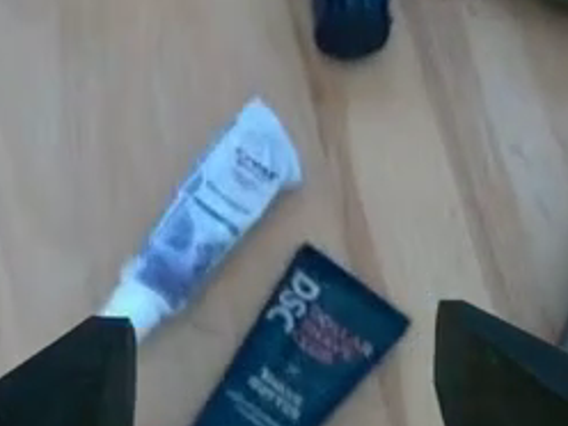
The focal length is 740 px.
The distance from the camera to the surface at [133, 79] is 27.9 cm.
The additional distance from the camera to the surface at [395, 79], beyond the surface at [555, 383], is 22.0 cm.
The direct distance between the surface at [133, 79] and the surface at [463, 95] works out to 13.1 cm.
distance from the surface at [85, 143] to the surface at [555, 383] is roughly 21.7 cm
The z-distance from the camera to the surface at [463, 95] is 30.3 cm.
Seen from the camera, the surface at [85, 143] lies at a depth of 26.7 cm.
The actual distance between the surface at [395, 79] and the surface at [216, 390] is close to 14.4 cm.
